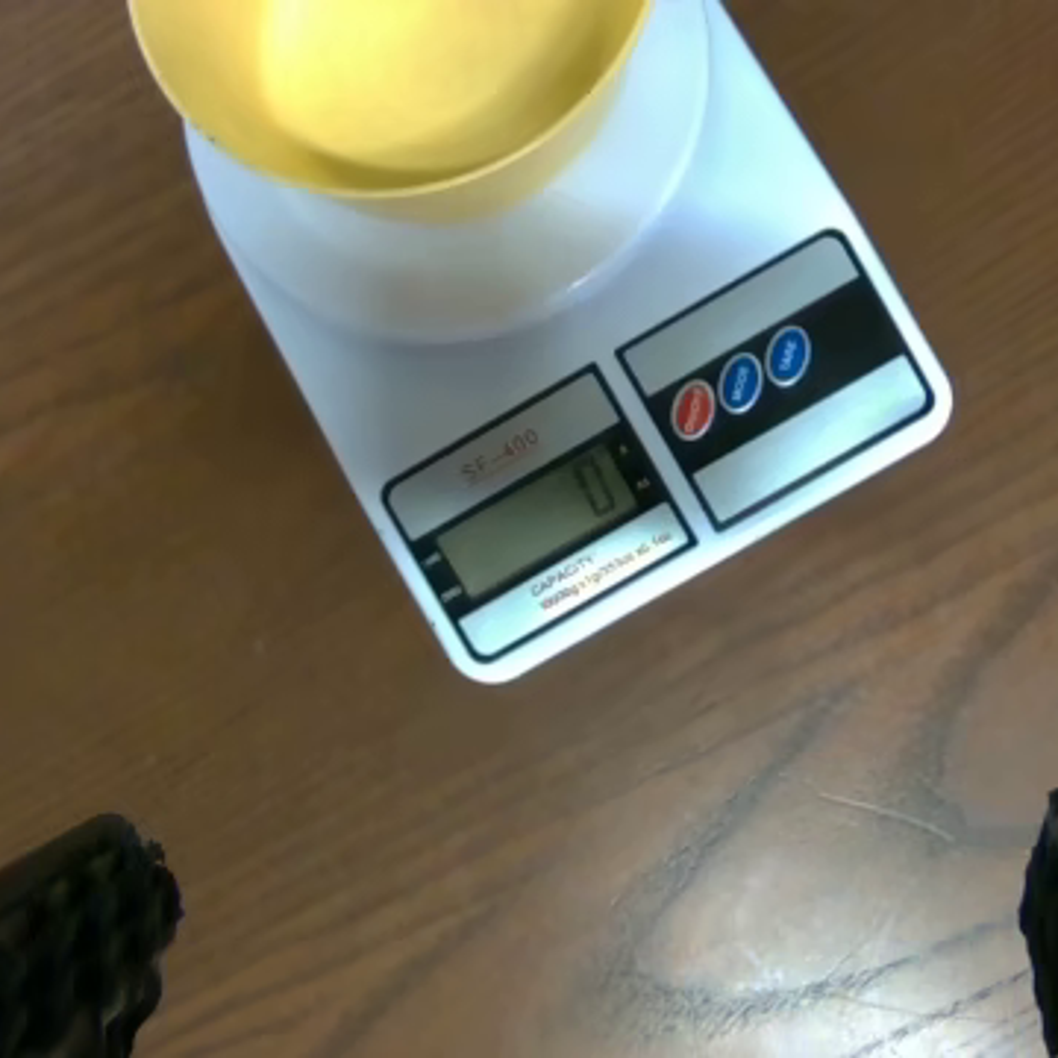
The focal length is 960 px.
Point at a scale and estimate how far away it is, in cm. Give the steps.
Location: (612, 368)
Edges: (321, 421), (810, 147)
Apparent span = √((810 - 321)² + (421 - 147)²) = 561 px
True span ≈ 15.0 cm
Distance = focal length × true span / apparent span = 960 × 15.0 / 561 = 25.7 cm
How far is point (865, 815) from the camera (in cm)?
26.0
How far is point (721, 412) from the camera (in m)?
0.253
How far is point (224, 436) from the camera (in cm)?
28.3
